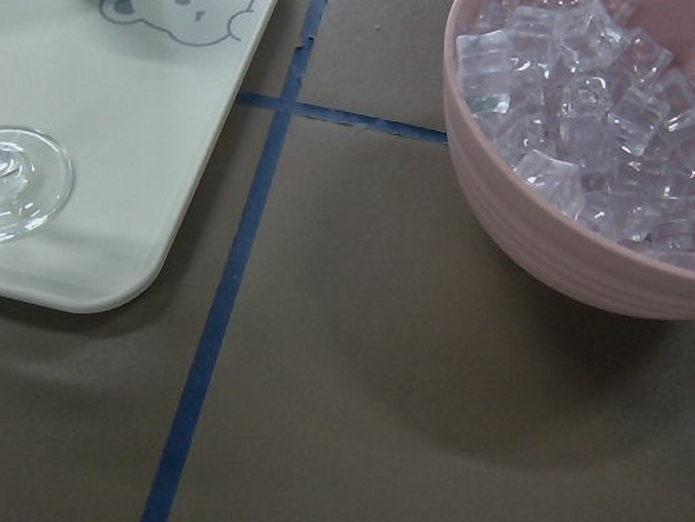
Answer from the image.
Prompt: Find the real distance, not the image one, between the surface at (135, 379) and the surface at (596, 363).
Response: 0.210 metres.

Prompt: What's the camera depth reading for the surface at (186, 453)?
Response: 0.265 metres.

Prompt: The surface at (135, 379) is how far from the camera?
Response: 0.280 metres.

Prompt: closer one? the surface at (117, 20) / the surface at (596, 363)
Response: The surface at (596, 363).

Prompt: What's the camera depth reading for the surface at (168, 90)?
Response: 0.363 metres.

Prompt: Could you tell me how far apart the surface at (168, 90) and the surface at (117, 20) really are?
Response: 0.067 metres.

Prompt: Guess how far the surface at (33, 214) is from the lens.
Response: 0.315 metres.

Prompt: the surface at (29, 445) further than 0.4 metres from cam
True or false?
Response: False.

